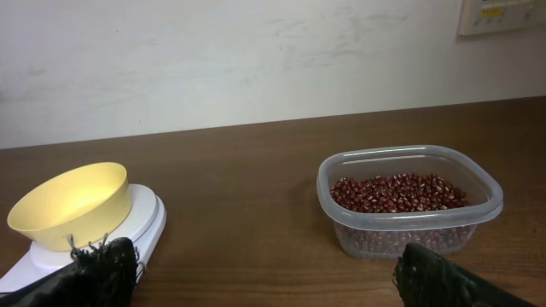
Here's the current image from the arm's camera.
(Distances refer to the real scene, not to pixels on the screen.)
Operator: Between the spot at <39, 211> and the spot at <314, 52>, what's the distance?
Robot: 502 millimetres
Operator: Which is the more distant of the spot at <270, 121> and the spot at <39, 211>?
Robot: The spot at <270, 121> is the more distant one.
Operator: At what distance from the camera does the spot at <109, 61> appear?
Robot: 577 millimetres.
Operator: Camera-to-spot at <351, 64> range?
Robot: Roughly 558 millimetres from the viewpoint.
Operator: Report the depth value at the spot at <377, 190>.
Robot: Its depth is about 313 millimetres.
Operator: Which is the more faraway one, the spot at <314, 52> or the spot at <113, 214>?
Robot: Looks like the spot at <314, 52>.
